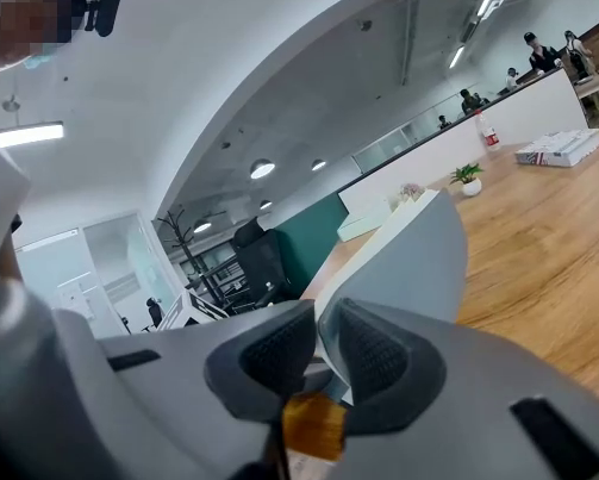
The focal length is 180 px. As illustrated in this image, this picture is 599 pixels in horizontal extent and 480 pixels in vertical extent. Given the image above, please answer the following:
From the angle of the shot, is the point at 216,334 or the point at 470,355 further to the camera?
the point at 216,334

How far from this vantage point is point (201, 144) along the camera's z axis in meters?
1.596

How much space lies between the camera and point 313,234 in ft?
4.058

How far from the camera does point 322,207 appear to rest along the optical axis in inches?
44.87

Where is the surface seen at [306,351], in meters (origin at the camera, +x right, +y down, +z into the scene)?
(0.003, 0.069, 0.104)

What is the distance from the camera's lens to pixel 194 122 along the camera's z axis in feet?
4.689

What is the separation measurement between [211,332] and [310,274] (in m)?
1.313

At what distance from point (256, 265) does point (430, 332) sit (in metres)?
1.495

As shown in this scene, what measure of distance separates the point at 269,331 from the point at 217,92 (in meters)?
1.858

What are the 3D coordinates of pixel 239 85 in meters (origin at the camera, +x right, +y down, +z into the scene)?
(-0.519, -1.187, 1.103)

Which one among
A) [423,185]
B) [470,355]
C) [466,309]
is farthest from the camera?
[423,185]

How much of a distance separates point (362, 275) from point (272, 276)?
1.375m

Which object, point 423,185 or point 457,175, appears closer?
point 457,175

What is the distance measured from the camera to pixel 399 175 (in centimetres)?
81.0

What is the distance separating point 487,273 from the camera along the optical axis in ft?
0.549

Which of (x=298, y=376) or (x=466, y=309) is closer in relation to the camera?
(x=298, y=376)

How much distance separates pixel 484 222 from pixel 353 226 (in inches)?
18.90

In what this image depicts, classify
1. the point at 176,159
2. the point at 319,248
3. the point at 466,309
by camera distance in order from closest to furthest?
the point at 466,309, the point at 319,248, the point at 176,159

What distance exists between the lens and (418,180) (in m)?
0.774

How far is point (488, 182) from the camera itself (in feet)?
1.131

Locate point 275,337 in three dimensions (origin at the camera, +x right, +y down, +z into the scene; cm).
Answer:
(-1.1, 4.4, 7.9)

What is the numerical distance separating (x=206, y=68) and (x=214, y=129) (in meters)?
0.598

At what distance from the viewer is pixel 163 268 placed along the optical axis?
2358 mm
